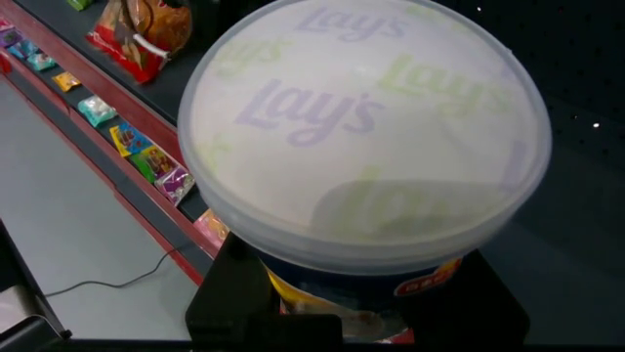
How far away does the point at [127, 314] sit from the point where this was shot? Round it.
114 centimeters
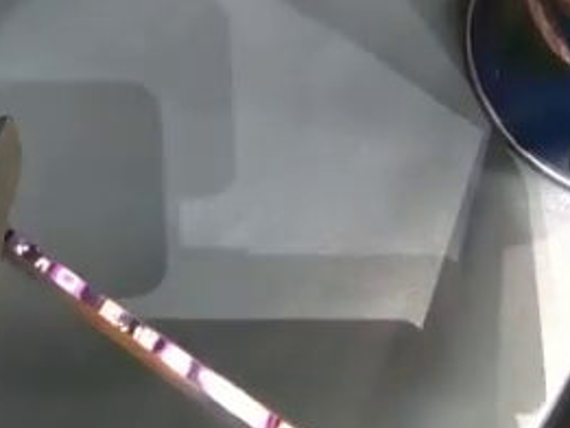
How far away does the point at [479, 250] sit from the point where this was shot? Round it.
15 centimeters
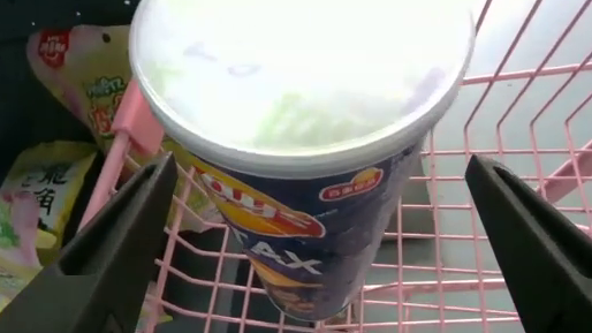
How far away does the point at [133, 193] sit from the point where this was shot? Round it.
10 centimeters
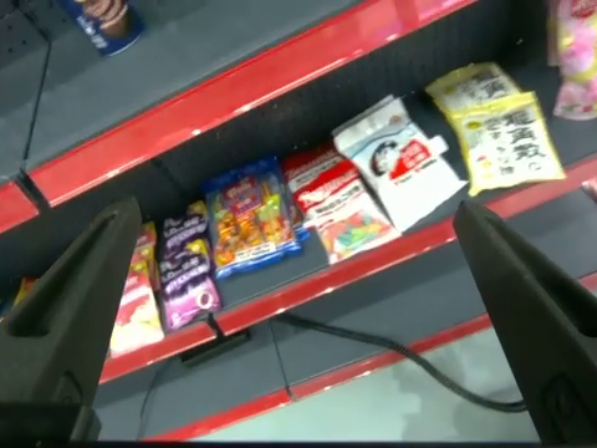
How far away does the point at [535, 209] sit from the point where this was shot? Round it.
105 centimeters
